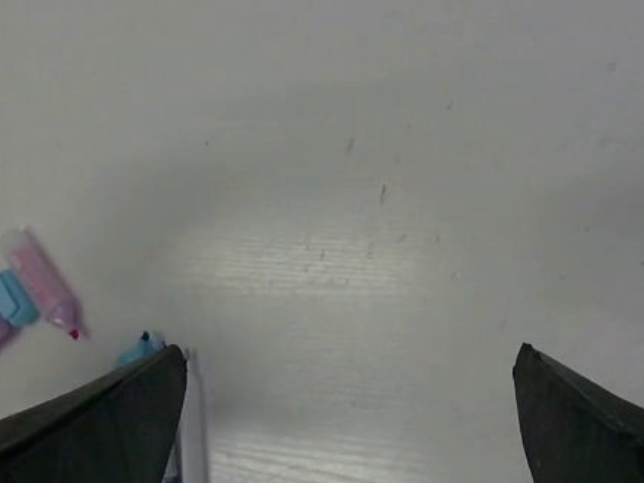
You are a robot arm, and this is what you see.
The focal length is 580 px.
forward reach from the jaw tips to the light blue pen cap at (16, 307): 17 cm
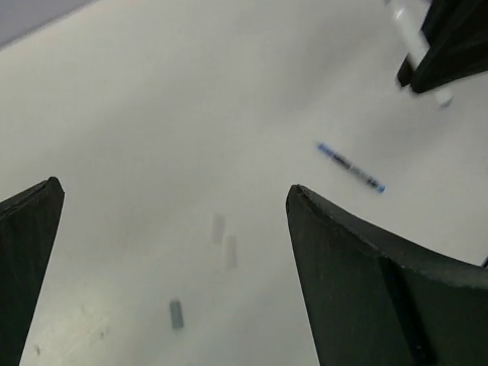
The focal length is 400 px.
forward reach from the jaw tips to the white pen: 17 cm
